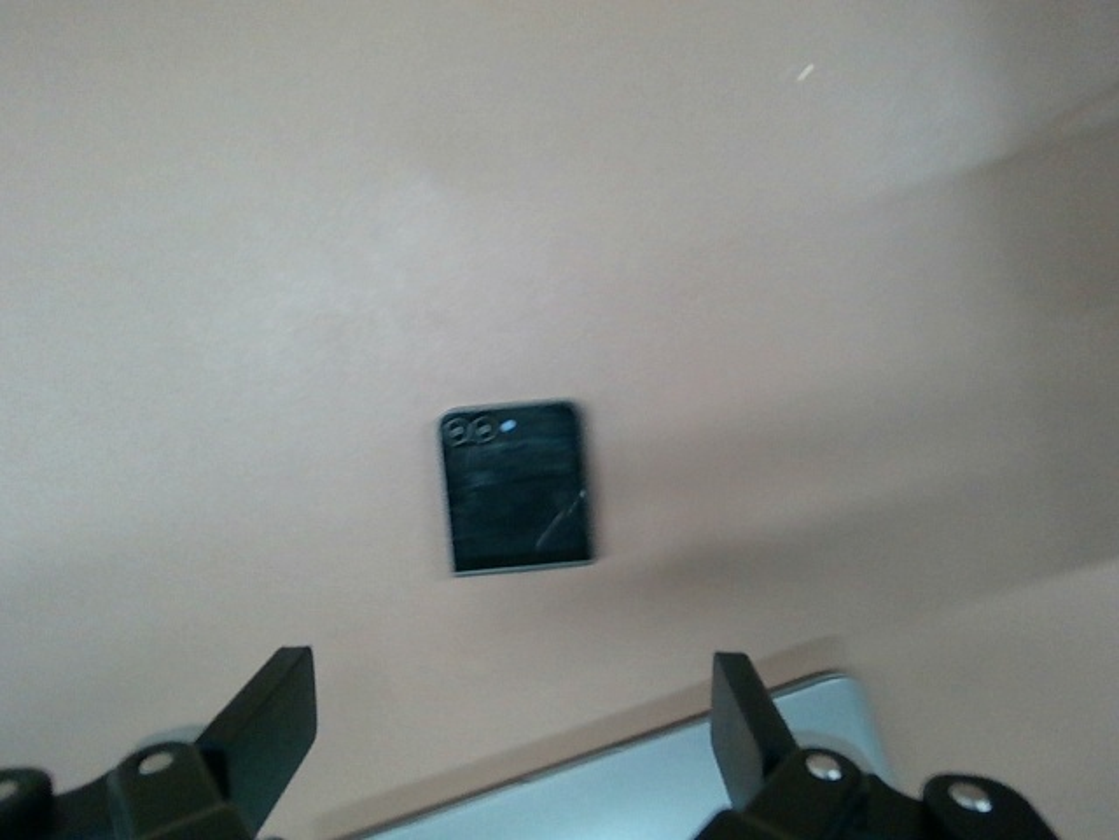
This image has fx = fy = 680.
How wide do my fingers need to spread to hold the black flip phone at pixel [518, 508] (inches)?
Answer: 2.8 inches, roughly.
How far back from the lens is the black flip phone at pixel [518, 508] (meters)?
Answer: Its depth is about 0.345 meters.
